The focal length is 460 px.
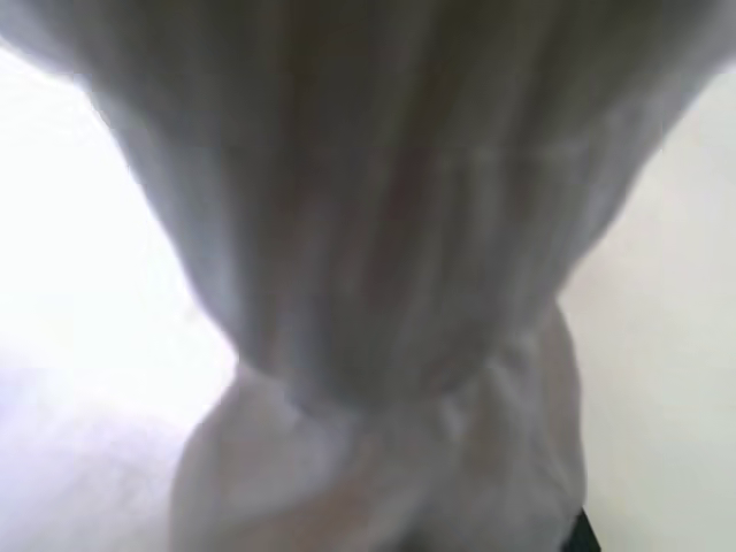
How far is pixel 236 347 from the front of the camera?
150mm

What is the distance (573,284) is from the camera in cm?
18.5

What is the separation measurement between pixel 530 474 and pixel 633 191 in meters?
0.121

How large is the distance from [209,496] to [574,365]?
13.7cm

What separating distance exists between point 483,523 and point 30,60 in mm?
205

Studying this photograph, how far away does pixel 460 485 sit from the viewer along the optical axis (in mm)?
152

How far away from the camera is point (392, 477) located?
0.458 ft

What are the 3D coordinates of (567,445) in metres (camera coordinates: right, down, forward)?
(0.073, 0.061, 0.161)

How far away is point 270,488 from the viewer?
0.414 feet

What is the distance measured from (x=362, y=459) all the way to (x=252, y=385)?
41 mm

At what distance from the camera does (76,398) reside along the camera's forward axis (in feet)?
0.405

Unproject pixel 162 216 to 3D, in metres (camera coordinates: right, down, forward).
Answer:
(-0.066, -0.019, 0.149)

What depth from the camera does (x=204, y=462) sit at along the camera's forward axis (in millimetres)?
126

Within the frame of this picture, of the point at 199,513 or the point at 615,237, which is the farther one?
the point at 615,237

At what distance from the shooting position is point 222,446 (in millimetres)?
129

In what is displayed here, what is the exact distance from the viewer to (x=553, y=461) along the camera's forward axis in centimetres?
15.7

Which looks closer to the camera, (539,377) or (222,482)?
(222,482)

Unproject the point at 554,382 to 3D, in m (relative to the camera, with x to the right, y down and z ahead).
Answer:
(0.076, 0.043, 0.181)

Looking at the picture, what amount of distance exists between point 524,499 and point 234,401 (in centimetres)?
10.1

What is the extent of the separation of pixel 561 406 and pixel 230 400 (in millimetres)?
121

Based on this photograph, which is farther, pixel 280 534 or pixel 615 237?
pixel 615 237
